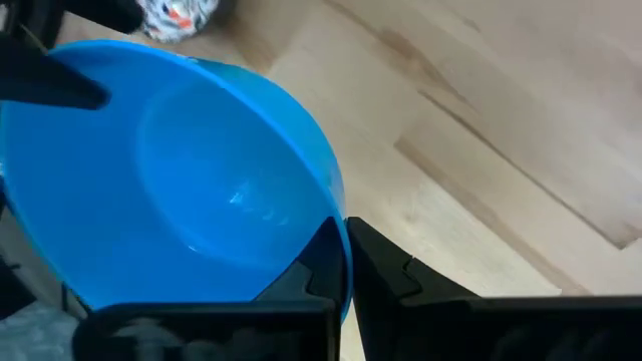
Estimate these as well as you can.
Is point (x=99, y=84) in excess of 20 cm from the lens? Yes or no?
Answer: No.
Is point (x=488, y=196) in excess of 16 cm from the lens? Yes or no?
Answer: Yes.
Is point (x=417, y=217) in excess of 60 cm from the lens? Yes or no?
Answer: No.
